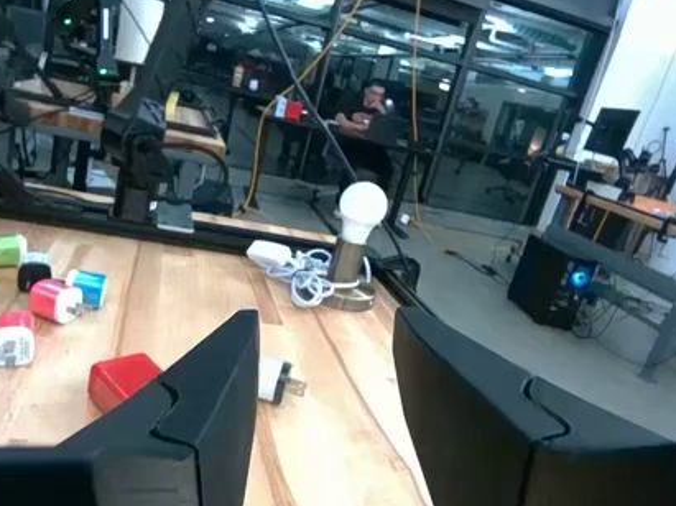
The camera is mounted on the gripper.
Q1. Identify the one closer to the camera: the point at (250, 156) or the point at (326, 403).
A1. point at (326, 403)

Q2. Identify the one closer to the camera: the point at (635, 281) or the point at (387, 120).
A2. point at (635, 281)

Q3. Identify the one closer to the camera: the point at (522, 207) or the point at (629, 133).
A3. point at (629, 133)

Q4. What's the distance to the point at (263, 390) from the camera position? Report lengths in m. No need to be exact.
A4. 0.4

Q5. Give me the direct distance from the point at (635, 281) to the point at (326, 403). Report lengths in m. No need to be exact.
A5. 2.9

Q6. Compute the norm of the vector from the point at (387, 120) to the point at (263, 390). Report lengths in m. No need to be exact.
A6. 3.7

